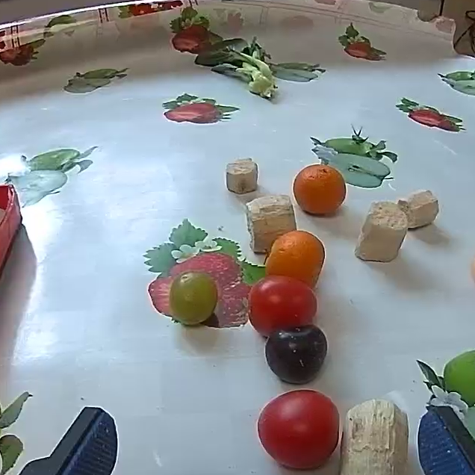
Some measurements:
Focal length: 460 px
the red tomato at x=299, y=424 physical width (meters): 0.032
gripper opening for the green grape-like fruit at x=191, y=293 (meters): 0.024
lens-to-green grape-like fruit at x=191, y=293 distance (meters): 0.226
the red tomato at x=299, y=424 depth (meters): 0.168
